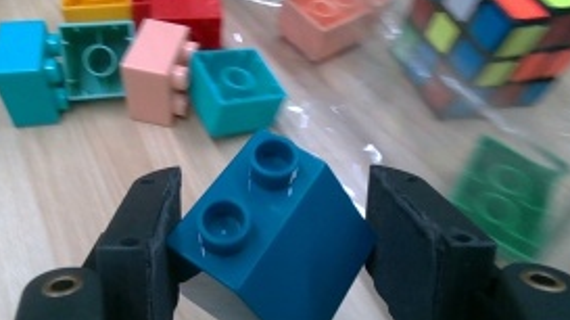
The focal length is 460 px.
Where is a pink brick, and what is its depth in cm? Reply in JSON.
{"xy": [157, 72], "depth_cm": 17.7}
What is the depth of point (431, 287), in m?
0.07
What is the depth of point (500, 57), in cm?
18.2
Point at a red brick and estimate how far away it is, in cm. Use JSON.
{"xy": [178, 1], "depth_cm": 20.5}
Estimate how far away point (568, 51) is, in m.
0.20
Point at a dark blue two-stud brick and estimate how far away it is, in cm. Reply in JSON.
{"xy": [266, 252], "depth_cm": 7.6}
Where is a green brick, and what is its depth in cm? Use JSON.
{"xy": [510, 191], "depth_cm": 16.5}
